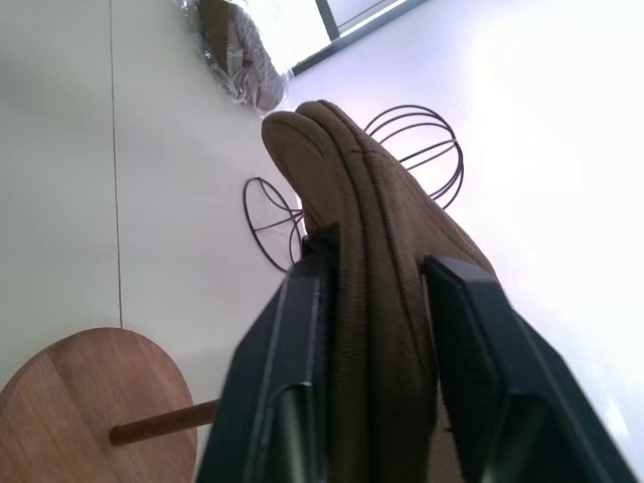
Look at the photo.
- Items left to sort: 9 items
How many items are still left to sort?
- There are 9 items left to sort.
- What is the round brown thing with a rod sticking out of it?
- It looks like a wooden stand with a round base and a wooden rod.
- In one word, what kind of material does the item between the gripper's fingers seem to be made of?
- Fabric
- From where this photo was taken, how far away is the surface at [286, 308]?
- 6.5 cm.
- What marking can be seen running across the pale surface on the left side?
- A thin dark line runs across the pale surface.
